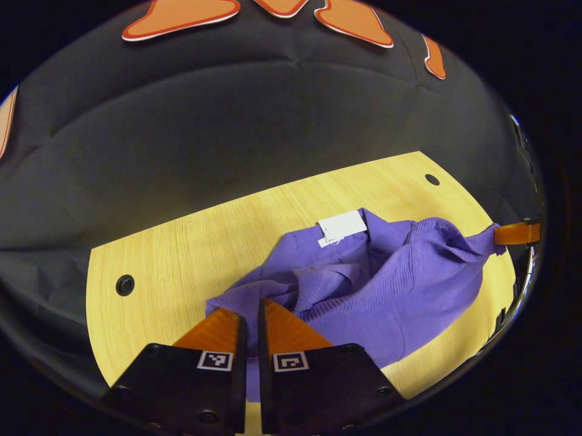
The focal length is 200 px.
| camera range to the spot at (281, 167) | 0.390 m |
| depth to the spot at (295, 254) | 0.343 m |
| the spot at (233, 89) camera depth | 0.190 m |
